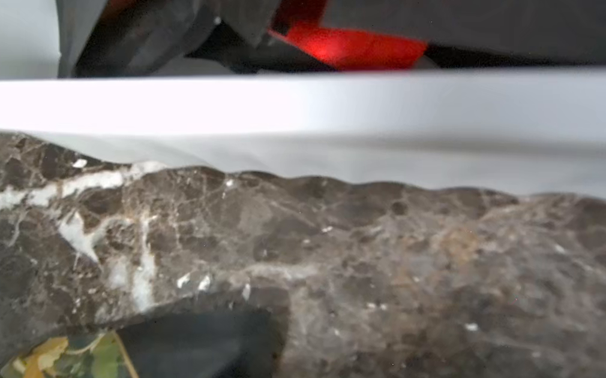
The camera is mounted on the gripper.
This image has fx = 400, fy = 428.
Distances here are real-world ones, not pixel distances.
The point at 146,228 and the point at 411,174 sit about 2.9 inches from each other.
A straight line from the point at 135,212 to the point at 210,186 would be 1.0 inches long.
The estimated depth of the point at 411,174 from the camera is 3.4 inches.
